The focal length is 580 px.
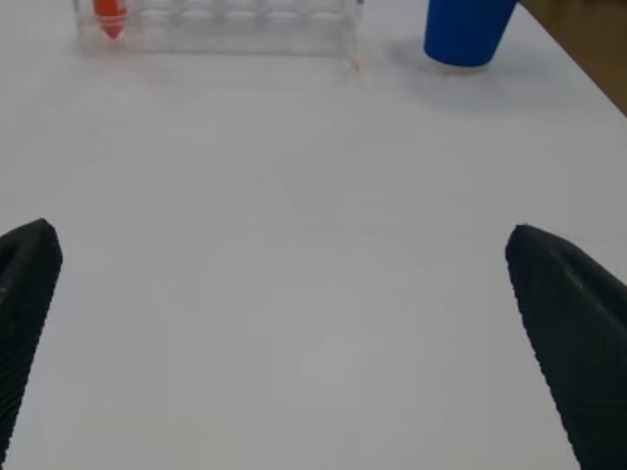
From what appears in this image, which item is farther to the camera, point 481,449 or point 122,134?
point 122,134

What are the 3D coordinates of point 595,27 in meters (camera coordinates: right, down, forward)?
(1.151, -0.850, 2.593)

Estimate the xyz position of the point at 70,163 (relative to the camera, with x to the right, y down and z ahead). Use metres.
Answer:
(-0.162, -0.048, 0.373)

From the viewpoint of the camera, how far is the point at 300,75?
49.2 cm

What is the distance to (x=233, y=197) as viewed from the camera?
36.1 cm

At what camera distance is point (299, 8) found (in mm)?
535

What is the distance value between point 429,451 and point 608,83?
227.9cm

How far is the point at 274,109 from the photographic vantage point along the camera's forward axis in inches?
17.55

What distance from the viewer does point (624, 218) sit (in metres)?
0.381

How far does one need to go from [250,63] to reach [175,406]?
1.112 feet

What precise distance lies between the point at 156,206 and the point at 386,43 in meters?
0.305

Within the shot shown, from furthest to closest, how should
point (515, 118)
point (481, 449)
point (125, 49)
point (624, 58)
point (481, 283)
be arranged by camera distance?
point (624, 58) → point (125, 49) → point (515, 118) → point (481, 283) → point (481, 449)

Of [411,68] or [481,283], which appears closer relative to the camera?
[481,283]

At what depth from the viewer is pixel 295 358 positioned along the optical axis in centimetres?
27.4

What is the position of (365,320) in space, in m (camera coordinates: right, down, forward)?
(0.025, 0.044, 0.297)

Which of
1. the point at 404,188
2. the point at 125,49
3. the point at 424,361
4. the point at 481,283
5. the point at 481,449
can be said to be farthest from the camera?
the point at 125,49

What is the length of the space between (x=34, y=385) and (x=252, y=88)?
30.1 cm

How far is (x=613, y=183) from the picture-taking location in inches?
16.18

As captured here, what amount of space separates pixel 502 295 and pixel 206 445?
0.579 ft

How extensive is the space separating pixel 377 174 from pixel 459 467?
0.205m

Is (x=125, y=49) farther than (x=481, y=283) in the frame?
Yes

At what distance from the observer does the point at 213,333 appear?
28.0cm

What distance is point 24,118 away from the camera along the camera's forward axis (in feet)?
1.339
